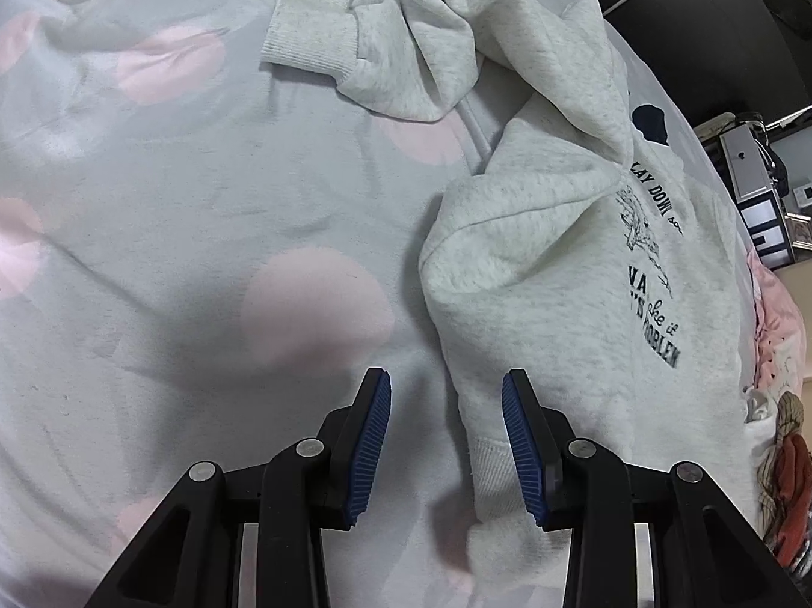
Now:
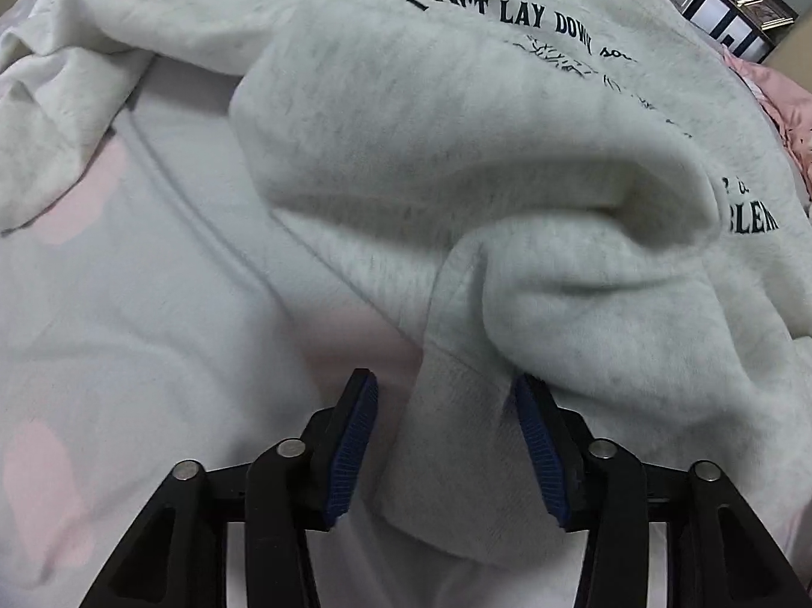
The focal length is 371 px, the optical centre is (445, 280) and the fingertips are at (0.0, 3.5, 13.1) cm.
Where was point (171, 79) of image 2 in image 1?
[498, 97]
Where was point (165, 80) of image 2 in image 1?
[491, 93]
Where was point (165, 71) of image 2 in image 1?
[491, 87]
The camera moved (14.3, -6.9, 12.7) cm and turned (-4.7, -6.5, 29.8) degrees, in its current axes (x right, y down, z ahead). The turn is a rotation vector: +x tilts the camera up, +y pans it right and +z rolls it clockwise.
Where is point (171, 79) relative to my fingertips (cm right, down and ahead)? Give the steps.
Same point in image 1: (498, 97)
Lens distortion: too large to triangulate
Depth by eye ≈ 13.7 cm
Right of the camera ≈ -14.8 cm
Down from the camera ≈ -10.9 cm
From the fingertips = (right, down, depth) - fingertips = (-14.8, -10.9, 13.7) - (0.0, 3.5, 13.1) = (-14.8, -14.4, 0.6) cm
Between the fingers? no
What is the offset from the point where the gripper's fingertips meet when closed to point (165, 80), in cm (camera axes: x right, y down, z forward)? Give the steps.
Same point in image 1: (491, 93)
Lens distortion: too large to triangulate
Depth by eye ≈ 13.6 cm
Right of the camera ≈ -15.3 cm
Down from the camera ≈ -11.0 cm
From the fingertips = (right, down, depth) - fingertips = (-15.3, -11.0, 13.6) - (0.0, 3.5, 13.1) = (-15.3, -14.5, 0.5) cm
Between the fingers? no
